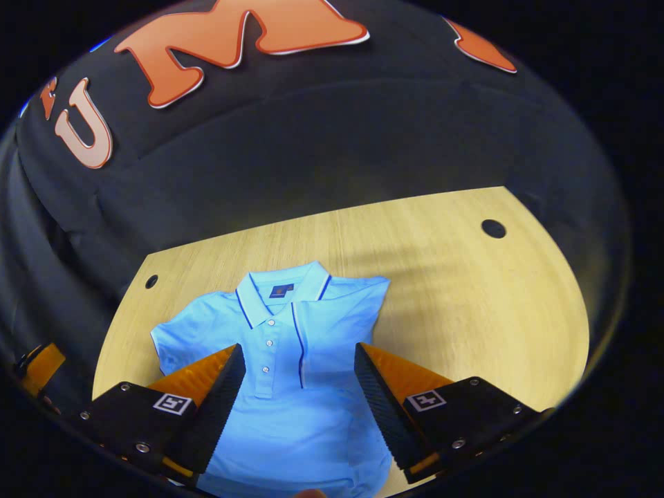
Please estimate how far the light blue shirt at pixel (292,360) lies from the wooden table at pixel (472,303). I need it in cm. Round it. Digits only.
Answer:
26
Would you say the wooden table at pixel (472,303) lies more than 10 centimetres from where the camera is?
Answer:
Yes.
How far does pixel (181,399) lie from the point of view of this shot in cm? Round it. Digits only.
Answer:
5
Using depth, how far is pixel (160,267) from pixel (454,223) in cm? Round it. Digits only.
Answer:
74
If you stretched a string from pixel (290,276) straight to pixel (181,399), how long would it be in cm? Round it. Digits only.
Answer:
31
Next: depth of pixel (454,223) minus depth of the light blue shirt at pixel (292,360). I need it in cm. Round it. Digits only.
Answer:
13
Which of pixel (158,165) and pixel (160,267) is at the greater distance from the camera?
Answer:
pixel (160,267)
